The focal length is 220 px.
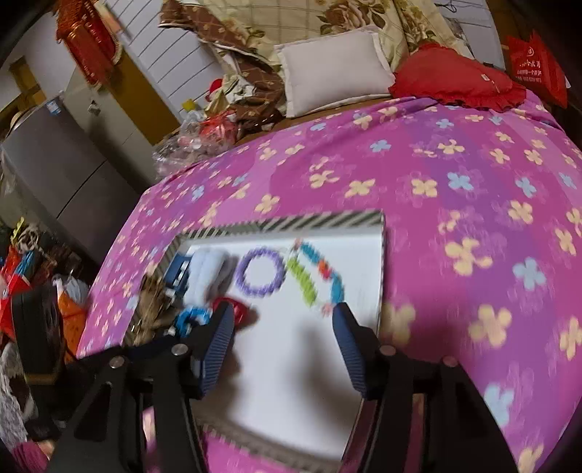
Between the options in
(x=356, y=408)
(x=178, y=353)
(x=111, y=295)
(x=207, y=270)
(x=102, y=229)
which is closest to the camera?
(x=178, y=353)

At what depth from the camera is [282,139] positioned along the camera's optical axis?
49.3 cm

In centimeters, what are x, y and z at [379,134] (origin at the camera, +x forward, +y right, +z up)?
(33.5, 17.9, 20.7)

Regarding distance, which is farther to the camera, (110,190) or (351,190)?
(110,190)

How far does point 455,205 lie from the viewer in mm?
190

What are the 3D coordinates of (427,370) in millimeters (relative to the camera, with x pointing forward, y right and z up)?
(64, 58, -48)

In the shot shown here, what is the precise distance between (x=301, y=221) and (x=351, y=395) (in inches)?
7.09

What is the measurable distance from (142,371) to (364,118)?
452 millimetres

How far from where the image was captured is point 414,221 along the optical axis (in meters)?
0.208

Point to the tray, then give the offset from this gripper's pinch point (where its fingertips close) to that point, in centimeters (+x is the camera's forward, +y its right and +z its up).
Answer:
[327, 220], offset (9.8, 4.8, 6.6)

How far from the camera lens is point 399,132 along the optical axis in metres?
0.317

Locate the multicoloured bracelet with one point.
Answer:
[317, 273]

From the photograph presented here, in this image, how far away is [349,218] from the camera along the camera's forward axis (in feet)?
0.700

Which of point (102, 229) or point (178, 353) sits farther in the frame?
point (102, 229)

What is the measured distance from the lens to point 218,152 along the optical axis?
2.497ft

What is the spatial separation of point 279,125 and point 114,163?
145.2 centimetres

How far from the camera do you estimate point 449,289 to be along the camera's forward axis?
0.495 feet

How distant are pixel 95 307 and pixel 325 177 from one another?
71.0 centimetres

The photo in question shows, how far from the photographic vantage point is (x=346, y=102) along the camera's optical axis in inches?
22.98
